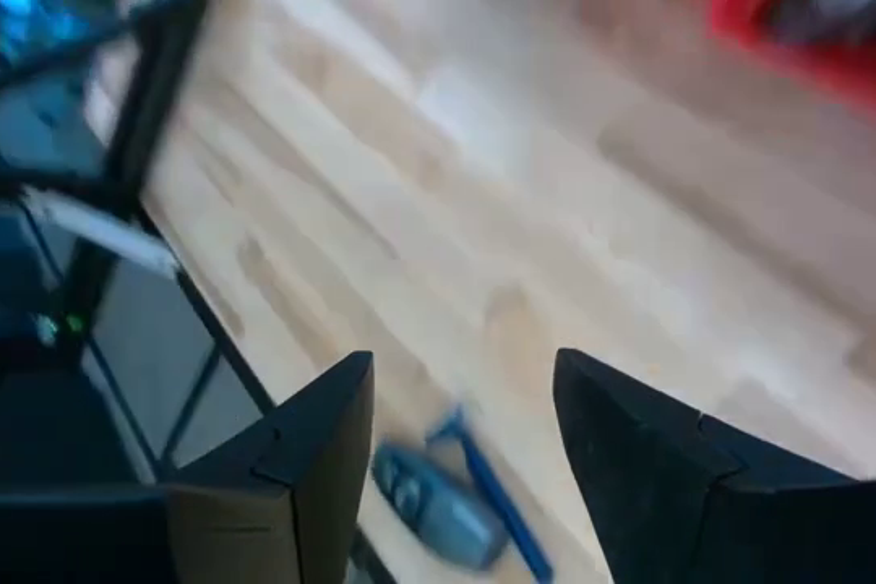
Relative to the gripper, how far over to the left or right is the red basket seen at column 857, row 80? (Unit: centimeters)
Answer: Right: 14.4 cm.
how far ahead along the gripper direction is the red basket seen at column 857, row 80
(Unit: centimeters)
Answer: About 10.5 cm.
